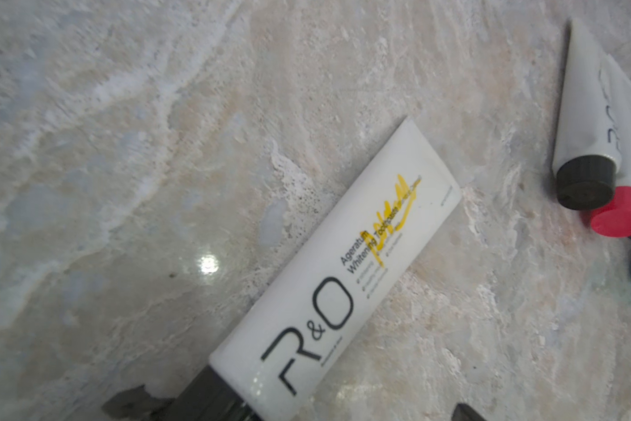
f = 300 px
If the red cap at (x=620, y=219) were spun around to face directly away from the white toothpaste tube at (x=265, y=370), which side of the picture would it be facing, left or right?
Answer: right
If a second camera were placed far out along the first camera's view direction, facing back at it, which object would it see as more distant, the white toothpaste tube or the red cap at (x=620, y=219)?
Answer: the white toothpaste tube
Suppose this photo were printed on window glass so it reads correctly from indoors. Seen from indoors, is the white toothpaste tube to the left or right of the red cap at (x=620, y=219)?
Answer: left
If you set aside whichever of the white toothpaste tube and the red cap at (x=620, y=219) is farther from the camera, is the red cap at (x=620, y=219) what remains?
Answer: no
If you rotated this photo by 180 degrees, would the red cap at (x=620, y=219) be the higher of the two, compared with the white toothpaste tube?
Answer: no
